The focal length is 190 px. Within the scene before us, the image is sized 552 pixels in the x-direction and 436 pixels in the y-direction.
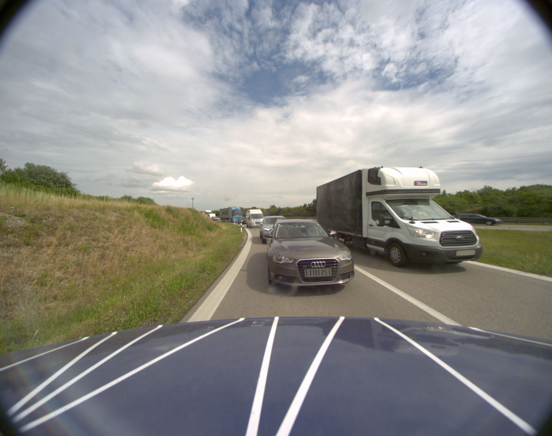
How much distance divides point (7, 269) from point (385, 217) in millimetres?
9562

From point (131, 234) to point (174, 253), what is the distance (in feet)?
6.75

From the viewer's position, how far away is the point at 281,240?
242 inches

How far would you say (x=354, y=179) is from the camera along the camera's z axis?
7290 mm

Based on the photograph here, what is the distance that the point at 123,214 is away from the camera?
1150 cm

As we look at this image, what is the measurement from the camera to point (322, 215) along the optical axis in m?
10.3

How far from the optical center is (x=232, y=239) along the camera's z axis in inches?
578

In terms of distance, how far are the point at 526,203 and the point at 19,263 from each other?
6352 centimetres

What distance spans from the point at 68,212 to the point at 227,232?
1348 centimetres

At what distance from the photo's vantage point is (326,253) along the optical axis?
4.20m

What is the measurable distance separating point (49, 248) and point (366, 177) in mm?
10415

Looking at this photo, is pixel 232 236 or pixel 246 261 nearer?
pixel 246 261

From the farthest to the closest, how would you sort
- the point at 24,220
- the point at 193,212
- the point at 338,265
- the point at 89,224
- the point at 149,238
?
the point at 193,212 → the point at 149,238 → the point at 89,224 → the point at 24,220 → the point at 338,265

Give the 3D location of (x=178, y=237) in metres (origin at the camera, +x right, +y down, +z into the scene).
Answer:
(-6.43, 1.11, 12.66)

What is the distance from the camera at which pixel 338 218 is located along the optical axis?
8.64 metres

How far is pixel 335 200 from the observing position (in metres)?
8.78

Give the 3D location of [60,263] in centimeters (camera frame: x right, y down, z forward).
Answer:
(-601, 121, 537)

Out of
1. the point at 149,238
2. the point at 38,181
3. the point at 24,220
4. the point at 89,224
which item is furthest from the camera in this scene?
the point at 38,181

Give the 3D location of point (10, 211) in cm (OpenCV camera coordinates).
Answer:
(-896, -30, 653)

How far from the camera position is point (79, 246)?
6522 mm

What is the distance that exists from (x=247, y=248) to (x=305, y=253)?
22.9 feet

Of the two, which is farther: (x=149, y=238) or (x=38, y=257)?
(x=149, y=238)
